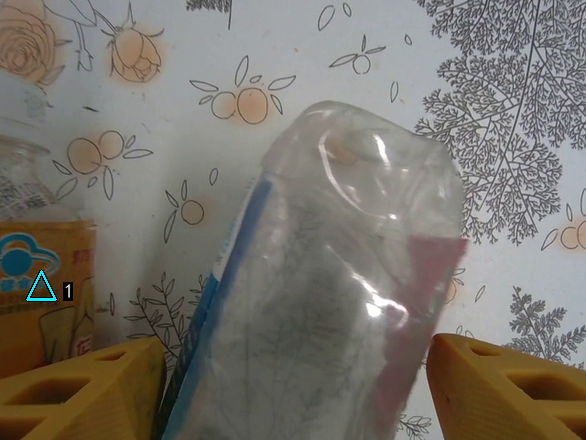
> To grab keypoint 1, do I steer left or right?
Left.
